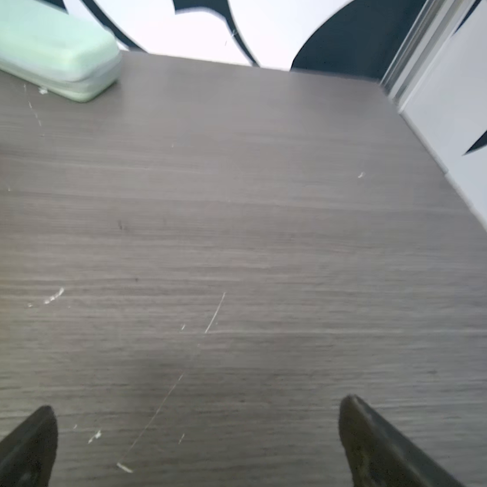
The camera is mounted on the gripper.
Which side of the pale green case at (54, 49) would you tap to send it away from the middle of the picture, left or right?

Right

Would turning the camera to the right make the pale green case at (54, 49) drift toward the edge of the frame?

Yes

